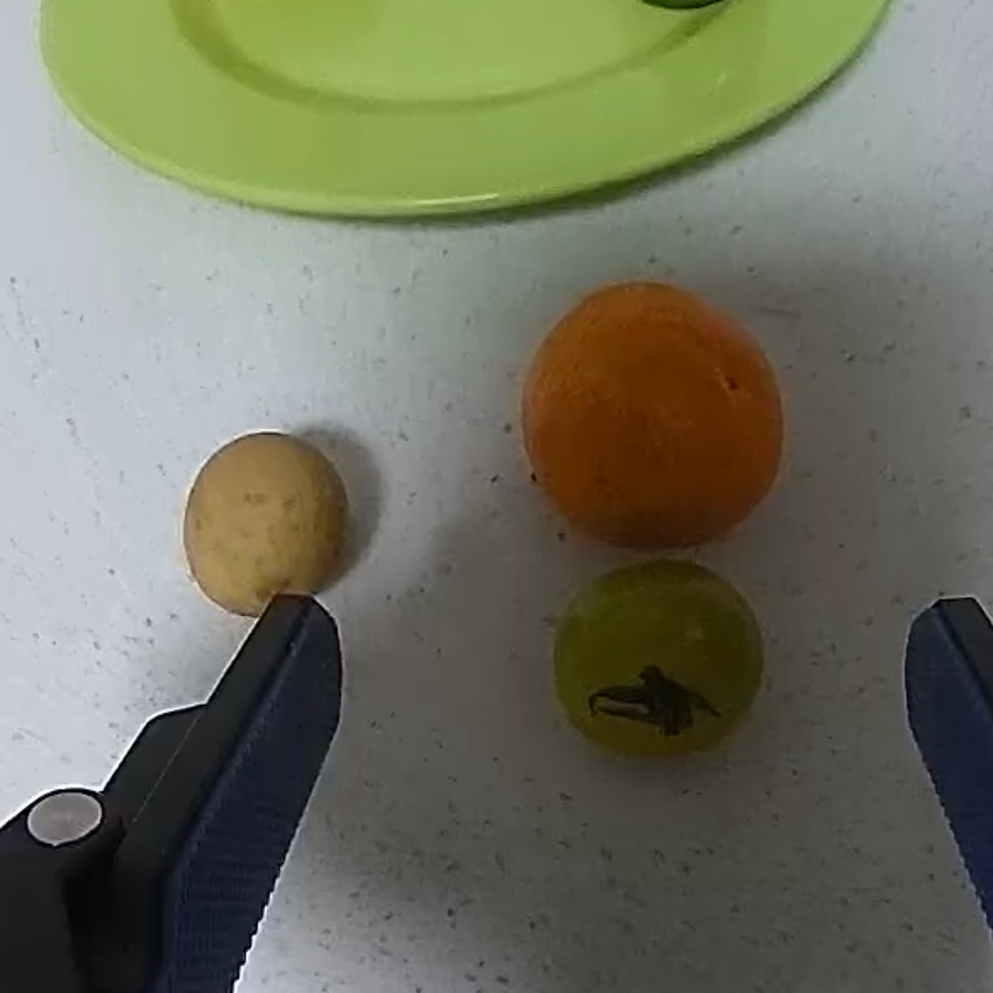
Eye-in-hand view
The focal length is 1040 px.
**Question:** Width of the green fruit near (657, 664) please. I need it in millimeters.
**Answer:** Best guess: 29 millimeters.

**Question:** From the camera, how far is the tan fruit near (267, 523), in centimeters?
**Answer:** I'd say 14.5 centimeters.

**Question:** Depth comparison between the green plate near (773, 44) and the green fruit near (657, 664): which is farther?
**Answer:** The green plate.

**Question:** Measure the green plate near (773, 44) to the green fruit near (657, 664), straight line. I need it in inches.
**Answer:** Looks like 5.3 inches.

